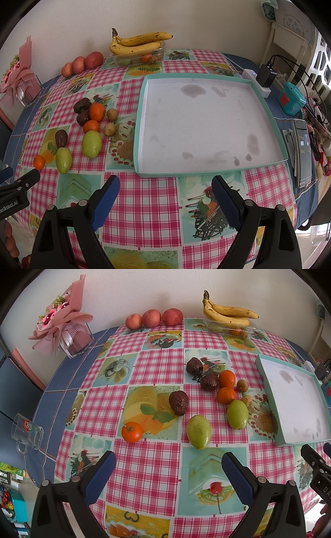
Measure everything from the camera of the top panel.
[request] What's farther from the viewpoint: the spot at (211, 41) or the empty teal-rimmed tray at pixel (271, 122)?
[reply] The spot at (211, 41).
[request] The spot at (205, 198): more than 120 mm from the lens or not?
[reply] Yes.
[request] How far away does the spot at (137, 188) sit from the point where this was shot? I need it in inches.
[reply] 7.3 in.
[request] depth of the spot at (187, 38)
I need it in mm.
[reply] 386 mm.
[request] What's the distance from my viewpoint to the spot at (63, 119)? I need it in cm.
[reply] 26.5 cm.
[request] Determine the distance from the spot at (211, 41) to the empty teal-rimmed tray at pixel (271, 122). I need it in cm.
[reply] 42.5 cm.
